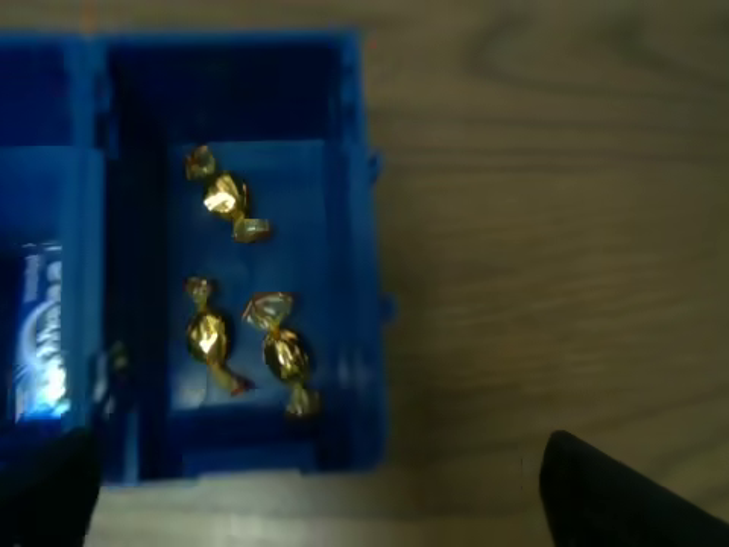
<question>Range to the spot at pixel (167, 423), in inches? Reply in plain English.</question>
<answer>By my estimate, the spot at pixel (167, 423) is 8.7 in from the camera.</answer>
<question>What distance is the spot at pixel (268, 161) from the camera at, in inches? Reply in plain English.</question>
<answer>Measured from the camera, the spot at pixel (268, 161) is 10.0 in away.</answer>
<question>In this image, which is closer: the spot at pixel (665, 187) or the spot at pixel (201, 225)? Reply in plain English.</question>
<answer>From the camera's viewpoint, the closer of the spot at pixel (665, 187) and the spot at pixel (201, 225) is the spot at pixel (201, 225).</answer>
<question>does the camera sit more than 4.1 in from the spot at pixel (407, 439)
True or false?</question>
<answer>true</answer>
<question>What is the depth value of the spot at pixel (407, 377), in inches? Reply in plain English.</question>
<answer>Seen from the camera, the spot at pixel (407, 377) lies at a depth of 9.9 in.</answer>
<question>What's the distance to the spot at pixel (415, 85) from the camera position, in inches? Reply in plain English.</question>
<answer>The distance between the lens and the spot at pixel (415, 85) is 11.1 in.</answer>
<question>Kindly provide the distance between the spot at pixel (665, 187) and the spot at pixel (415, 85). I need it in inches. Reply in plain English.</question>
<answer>In the real scene, the spot at pixel (665, 187) and the spot at pixel (415, 85) are separated by 6.1 in, point to point.</answer>
